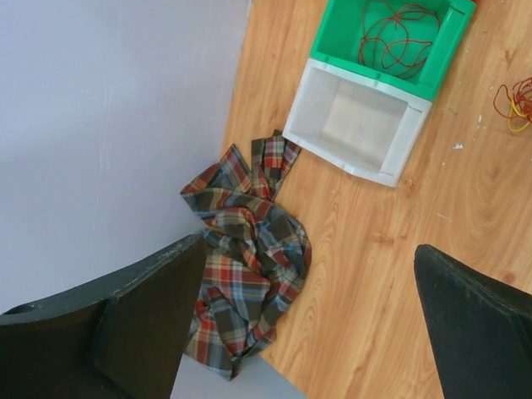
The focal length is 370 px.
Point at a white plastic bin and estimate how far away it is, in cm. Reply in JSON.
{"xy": [355, 122], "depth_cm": 56.7}
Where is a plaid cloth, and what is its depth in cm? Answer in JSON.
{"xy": [255, 236], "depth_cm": 66.7}
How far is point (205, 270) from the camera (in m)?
0.704
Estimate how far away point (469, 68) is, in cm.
45.8
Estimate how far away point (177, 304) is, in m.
0.120
